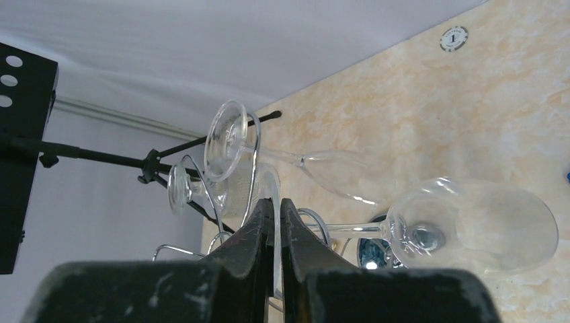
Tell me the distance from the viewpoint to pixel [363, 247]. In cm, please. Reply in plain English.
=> I'd estimate 49.1 cm.
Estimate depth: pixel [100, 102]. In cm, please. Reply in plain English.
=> 79.0 cm, roughly.
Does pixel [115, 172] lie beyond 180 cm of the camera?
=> No.
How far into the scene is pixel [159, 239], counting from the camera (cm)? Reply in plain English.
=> 88.2 cm, roughly.
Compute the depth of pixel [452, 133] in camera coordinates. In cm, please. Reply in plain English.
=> 43.4 cm, roughly.
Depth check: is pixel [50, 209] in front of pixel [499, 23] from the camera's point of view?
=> No.
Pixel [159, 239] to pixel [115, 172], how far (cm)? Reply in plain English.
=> I'd say 23.8 cm.
